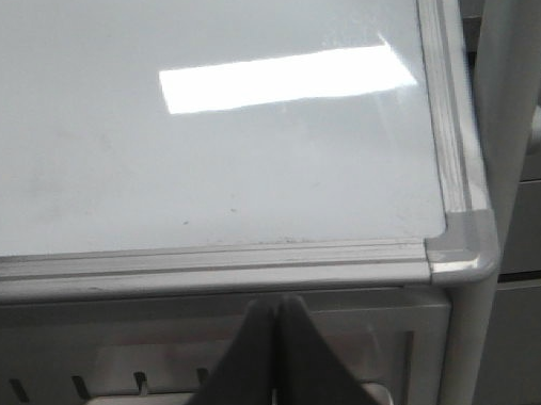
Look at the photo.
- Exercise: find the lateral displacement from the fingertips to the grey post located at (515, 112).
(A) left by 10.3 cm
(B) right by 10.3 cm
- (B) right by 10.3 cm
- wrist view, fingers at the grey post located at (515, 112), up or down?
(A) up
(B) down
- (A) up
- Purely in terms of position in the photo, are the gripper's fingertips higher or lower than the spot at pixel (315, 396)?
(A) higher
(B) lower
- (A) higher
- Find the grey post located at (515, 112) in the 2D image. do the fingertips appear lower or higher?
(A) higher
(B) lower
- (B) lower
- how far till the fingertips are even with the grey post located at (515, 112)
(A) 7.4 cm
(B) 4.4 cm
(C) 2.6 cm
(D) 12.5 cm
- (D) 12.5 cm
